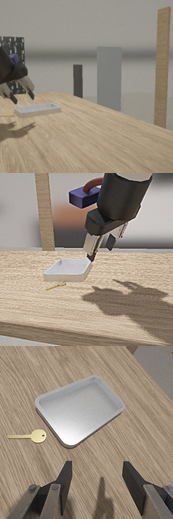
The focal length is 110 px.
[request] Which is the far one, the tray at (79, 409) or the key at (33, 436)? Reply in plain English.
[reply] Between the tray at (79, 409) and the key at (33, 436), the more distant from the lens is the tray.
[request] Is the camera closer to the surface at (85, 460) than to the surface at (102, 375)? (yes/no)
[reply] yes
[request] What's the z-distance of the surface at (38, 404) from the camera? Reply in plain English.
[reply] Relative to the camera, the surface at (38, 404) sits at a depth of 18.2 centimeters.
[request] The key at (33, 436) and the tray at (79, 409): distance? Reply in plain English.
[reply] distance from the key at (33, 436) to the tray at (79, 409) is roughly 9.7 centimeters
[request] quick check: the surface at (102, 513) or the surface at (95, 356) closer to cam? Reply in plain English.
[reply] Of the surface at (102, 513) and the surface at (95, 356), the shallower in depth is the surface at (102, 513).
